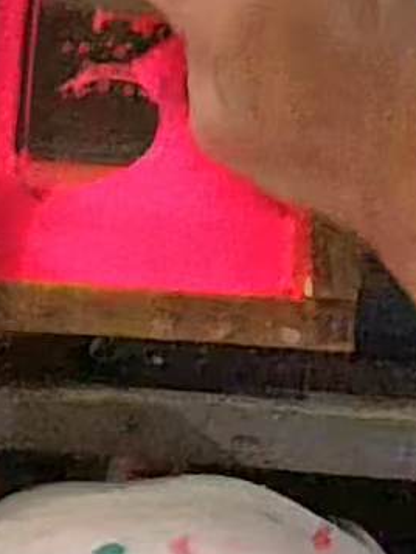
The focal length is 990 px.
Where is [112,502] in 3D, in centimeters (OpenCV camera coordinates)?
(-4.1, 9.7, 43.0)

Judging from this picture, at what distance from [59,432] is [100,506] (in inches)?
2.75

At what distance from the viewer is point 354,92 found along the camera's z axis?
0.343m

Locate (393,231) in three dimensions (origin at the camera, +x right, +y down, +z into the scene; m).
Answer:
(0.066, -0.016, 0.363)

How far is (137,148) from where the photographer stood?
469 mm

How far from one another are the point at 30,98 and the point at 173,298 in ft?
0.386

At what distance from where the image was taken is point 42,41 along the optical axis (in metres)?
0.456

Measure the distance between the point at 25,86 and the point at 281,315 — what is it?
0.159 meters

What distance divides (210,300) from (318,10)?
0.487ft

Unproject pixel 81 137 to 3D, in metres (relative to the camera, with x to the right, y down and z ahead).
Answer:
(-0.060, -0.066, 0.465)

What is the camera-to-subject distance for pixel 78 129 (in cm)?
46.4

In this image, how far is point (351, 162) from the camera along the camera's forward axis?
351 mm

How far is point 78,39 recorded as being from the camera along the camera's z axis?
45.9 centimetres

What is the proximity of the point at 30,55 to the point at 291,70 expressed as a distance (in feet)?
0.541

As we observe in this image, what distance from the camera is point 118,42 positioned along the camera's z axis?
0.463 meters

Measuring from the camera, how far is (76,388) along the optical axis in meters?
0.481

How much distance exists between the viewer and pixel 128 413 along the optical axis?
48.8 cm
